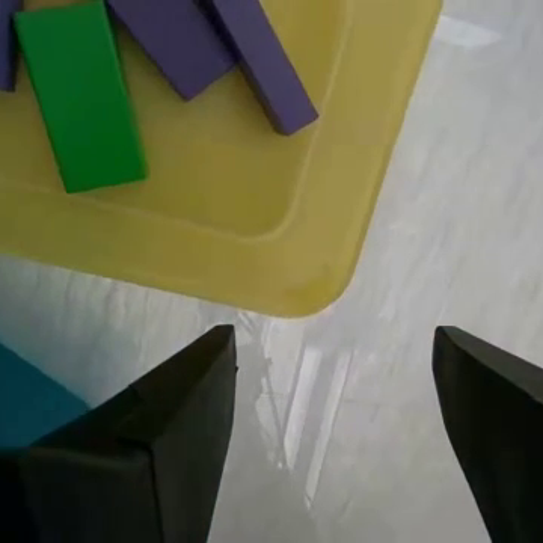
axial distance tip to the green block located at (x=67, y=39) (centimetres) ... 8.2
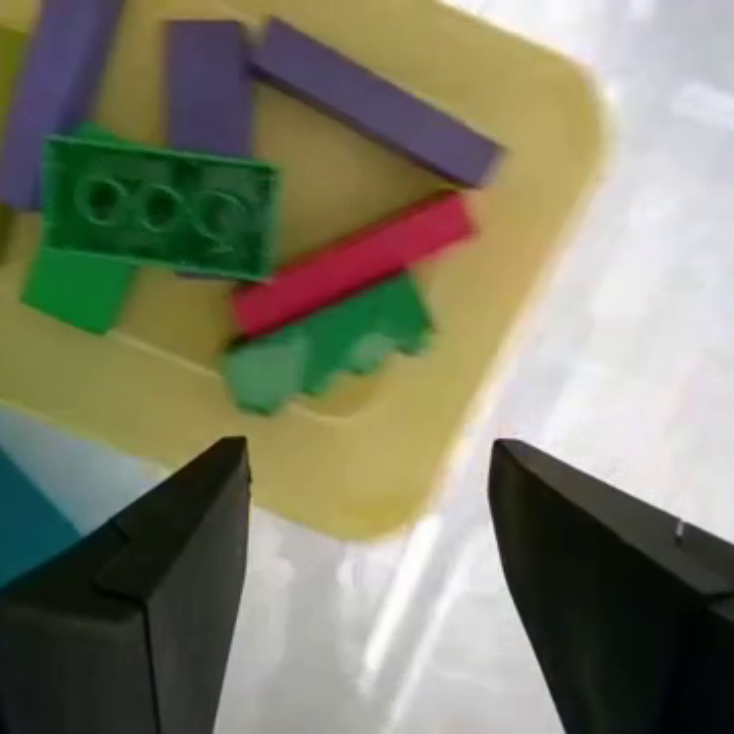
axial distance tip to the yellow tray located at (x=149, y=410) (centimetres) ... 8.6
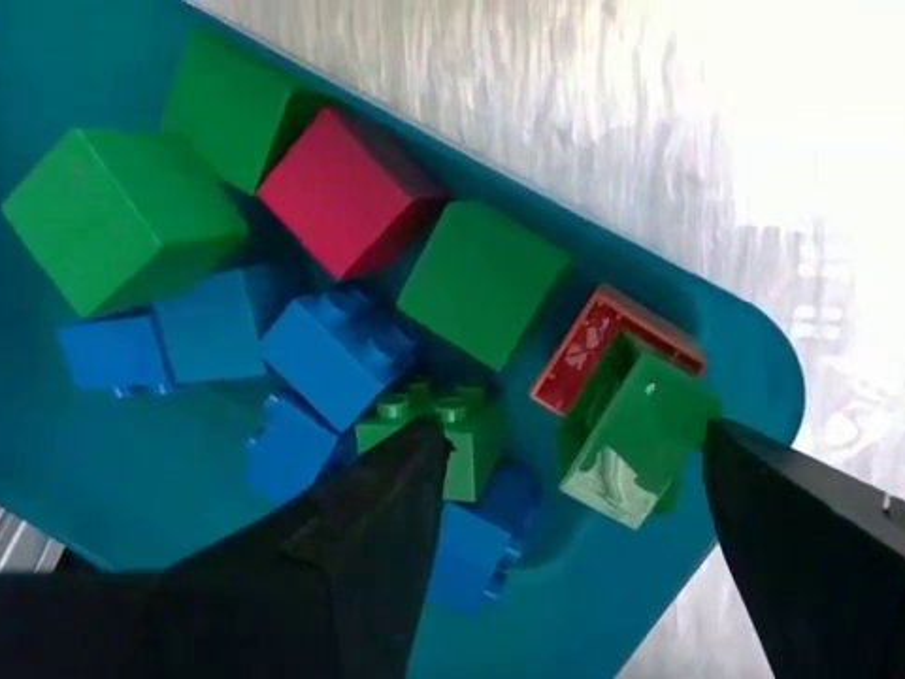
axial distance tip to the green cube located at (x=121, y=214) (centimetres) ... 3.2
